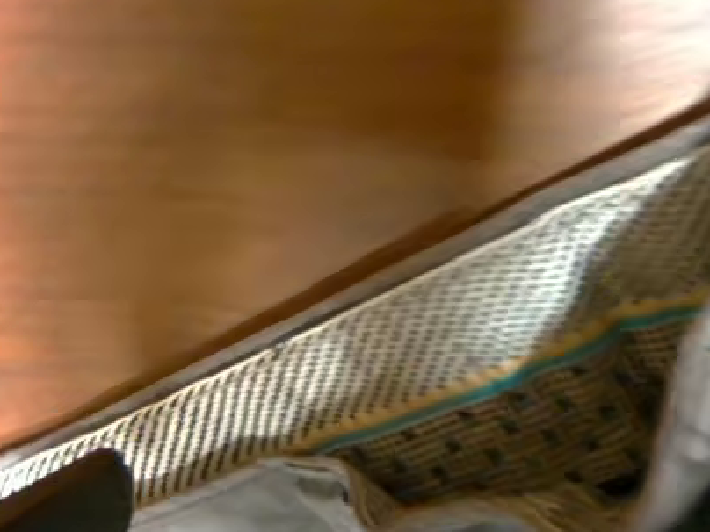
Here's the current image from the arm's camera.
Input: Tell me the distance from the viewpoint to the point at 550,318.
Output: 8.5 centimetres
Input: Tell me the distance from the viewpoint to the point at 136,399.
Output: 10.7 centimetres
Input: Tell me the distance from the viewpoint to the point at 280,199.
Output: 8.4 centimetres
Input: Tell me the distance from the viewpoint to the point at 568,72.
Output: 6.9 centimetres
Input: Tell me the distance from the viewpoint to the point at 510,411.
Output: 9.3 centimetres
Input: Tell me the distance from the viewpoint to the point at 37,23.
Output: 8.0 centimetres
